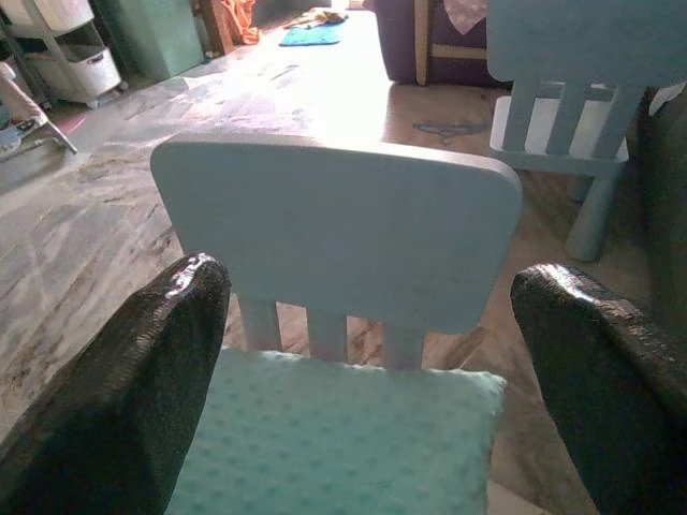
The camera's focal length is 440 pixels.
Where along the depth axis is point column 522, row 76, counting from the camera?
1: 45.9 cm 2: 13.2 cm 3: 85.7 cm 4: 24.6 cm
3: 85.7 cm
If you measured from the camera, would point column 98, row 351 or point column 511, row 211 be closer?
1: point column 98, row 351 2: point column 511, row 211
1: point column 98, row 351
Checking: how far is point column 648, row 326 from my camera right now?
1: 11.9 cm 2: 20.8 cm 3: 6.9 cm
3: 6.9 cm
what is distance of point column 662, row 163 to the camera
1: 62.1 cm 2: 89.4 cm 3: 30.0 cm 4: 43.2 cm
2: 89.4 cm
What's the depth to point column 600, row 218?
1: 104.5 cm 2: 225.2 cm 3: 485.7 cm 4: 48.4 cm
1: 104.5 cm
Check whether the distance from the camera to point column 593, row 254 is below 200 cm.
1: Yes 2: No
1: Yes
